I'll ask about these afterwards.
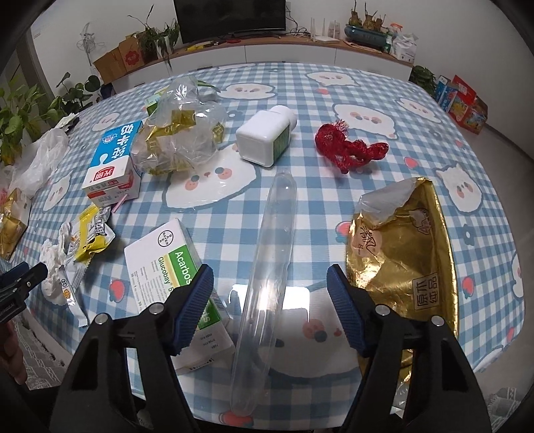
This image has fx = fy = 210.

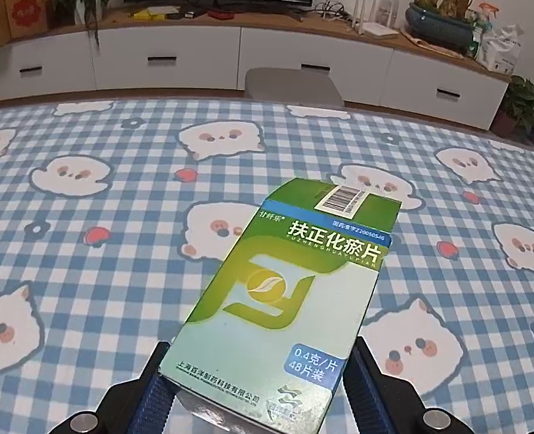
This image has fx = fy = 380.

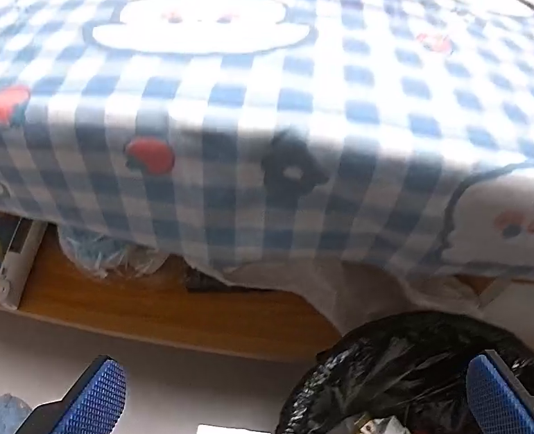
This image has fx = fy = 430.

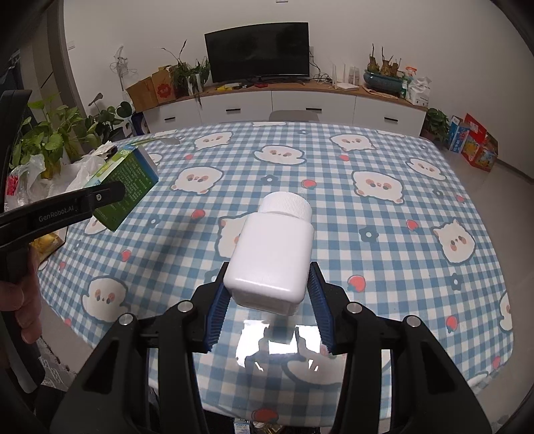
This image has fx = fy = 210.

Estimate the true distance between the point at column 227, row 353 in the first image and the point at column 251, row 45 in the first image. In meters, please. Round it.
1.42 metres
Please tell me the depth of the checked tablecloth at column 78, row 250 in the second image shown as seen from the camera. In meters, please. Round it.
0.31 metres
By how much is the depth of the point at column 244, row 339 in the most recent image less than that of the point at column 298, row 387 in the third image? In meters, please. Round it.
0.12 metres
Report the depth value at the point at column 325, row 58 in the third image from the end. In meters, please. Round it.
1.32 metres
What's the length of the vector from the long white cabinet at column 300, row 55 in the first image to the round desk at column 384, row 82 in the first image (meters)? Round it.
0.96 metres
